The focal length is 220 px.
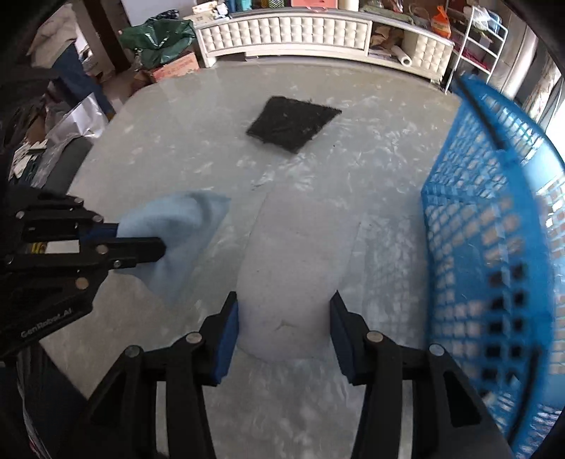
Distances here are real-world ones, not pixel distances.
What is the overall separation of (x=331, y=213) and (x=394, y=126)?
0.20m

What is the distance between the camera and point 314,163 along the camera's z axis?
0.21m

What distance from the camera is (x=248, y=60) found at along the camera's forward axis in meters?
1.10

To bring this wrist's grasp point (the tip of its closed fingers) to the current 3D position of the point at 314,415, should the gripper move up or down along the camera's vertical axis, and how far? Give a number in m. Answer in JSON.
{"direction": "down", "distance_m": 0.100}

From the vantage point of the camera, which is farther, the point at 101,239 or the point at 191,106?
the point at 191,106

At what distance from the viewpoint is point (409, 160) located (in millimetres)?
205

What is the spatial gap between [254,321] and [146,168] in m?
0.24

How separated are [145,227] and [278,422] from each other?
175mm

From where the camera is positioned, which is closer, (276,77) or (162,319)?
(162,319)

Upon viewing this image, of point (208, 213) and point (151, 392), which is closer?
point (151, 392)

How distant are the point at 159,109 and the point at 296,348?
40.3 centimetres

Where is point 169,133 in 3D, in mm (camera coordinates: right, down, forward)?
(-163, -151, 248)

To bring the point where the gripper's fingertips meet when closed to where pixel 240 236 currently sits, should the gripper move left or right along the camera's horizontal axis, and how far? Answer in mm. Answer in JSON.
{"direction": "left", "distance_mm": 39}

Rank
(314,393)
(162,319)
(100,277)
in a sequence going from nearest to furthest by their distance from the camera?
1. (100,277)
2. (314,393)
3. (162,319)

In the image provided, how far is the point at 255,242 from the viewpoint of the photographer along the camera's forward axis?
122 millimetres

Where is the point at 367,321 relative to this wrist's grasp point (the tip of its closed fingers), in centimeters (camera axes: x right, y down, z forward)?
(6.3, 2.7, 2.2)

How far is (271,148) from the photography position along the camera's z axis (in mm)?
218

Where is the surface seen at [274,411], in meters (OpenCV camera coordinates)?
(-0.008, 0.134, 0.130)

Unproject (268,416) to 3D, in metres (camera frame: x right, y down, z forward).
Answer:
(-0.013, 0.139, 0.129)

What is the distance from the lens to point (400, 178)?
0.644ft

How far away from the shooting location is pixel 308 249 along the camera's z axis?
118 millimetres

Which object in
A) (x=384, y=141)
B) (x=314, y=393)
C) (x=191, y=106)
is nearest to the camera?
(x=314, y=393)

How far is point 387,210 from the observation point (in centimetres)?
18.4

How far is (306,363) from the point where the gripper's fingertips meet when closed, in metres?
0.06

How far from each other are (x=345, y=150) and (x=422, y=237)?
11.8cm

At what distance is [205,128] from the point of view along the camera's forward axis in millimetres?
243

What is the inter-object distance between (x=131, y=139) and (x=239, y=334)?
34.4 centimetres
